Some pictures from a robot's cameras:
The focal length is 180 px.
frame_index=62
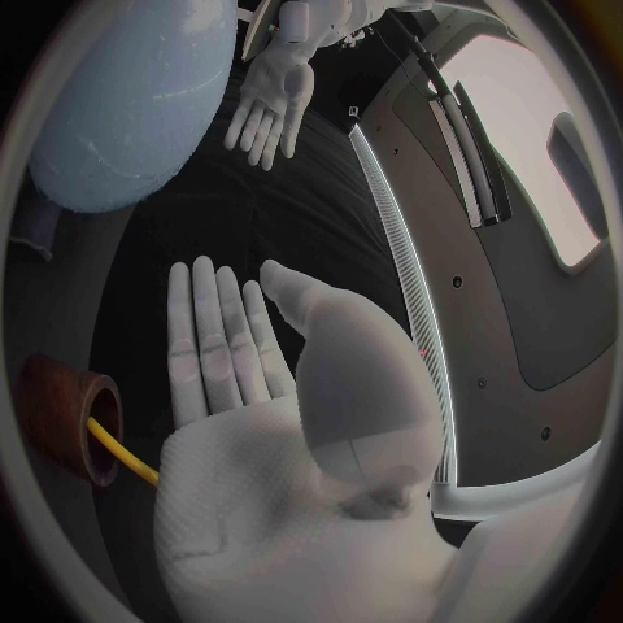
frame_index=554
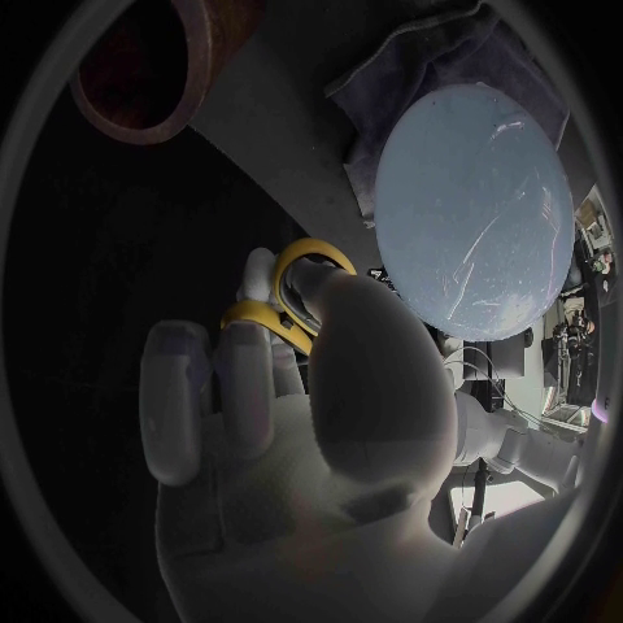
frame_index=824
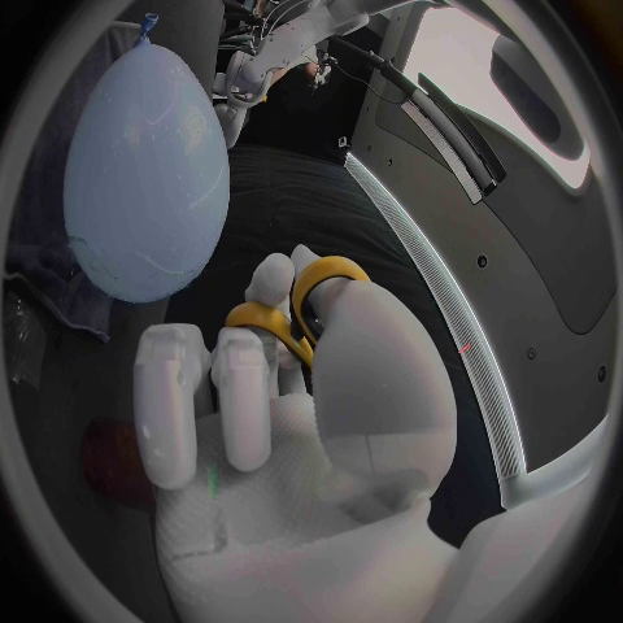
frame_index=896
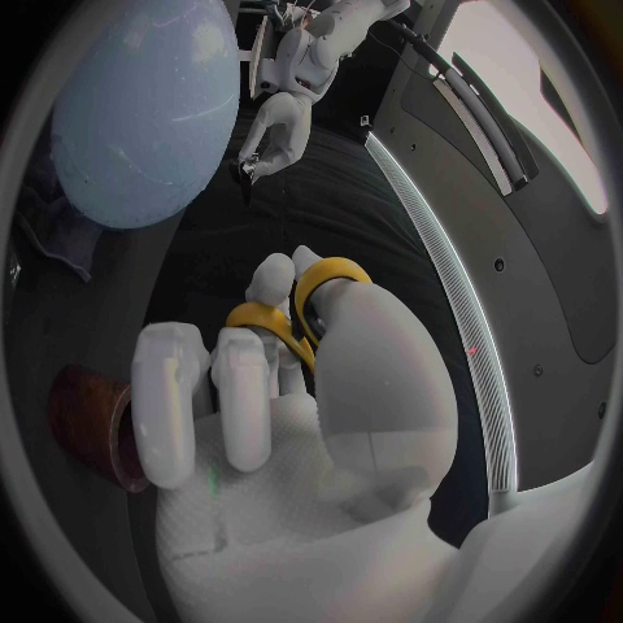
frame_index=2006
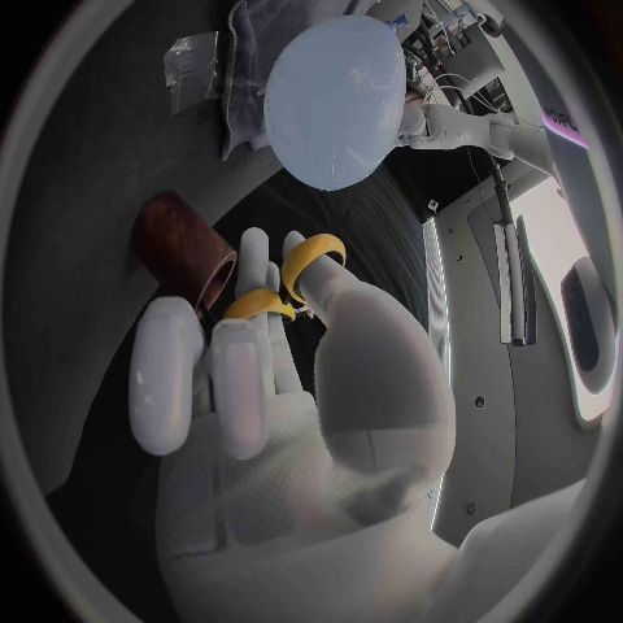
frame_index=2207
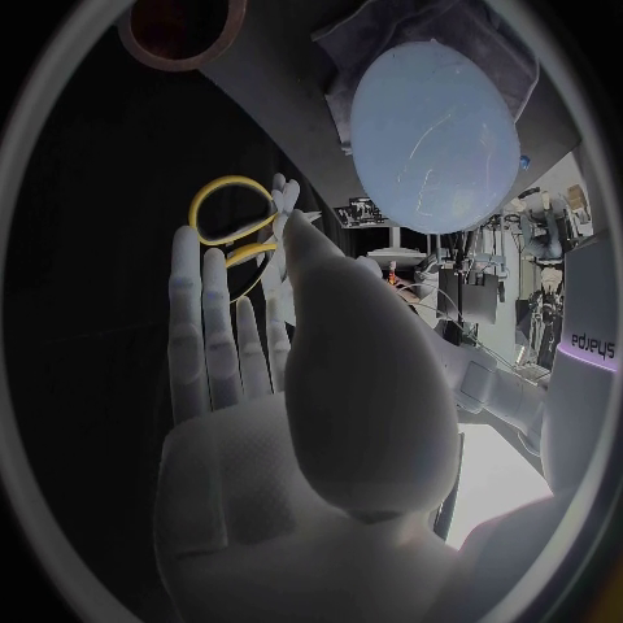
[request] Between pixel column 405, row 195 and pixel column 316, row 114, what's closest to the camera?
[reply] pixel column 405, row 195
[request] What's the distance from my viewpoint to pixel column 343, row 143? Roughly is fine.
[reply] around 0.3 metres
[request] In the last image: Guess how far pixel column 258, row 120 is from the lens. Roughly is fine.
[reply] around 0.2 metres
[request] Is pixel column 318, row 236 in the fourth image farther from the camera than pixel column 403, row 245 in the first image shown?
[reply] nope
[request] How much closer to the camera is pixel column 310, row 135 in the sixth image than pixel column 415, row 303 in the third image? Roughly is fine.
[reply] 0.8 metres
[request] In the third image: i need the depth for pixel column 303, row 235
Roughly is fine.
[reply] around 1.1 metres
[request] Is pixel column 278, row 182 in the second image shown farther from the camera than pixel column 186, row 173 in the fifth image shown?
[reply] yep
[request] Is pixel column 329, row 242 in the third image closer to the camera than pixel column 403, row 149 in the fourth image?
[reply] yep
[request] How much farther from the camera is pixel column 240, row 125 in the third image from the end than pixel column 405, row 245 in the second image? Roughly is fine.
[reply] 1.2 metres
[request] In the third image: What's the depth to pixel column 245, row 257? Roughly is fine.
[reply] around 0.9 metres
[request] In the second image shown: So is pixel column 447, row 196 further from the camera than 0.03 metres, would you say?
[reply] yep
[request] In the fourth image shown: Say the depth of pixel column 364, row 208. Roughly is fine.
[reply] around 1.2 metres
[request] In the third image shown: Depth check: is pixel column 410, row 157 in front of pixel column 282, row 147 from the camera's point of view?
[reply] yep
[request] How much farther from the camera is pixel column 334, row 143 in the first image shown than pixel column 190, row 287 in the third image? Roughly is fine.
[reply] 0.9 metres
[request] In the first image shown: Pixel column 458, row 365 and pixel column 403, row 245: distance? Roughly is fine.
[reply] around 0.9 metres
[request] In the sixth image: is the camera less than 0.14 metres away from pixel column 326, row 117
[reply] nope
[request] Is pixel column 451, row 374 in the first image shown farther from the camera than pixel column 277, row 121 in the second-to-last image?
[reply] yep
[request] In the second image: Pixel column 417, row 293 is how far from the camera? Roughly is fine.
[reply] around 0.1 metres
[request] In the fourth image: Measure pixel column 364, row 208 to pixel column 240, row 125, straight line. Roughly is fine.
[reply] around 1.4 metres
